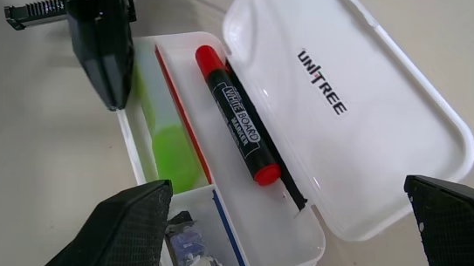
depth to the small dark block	7 inches
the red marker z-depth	9 inches
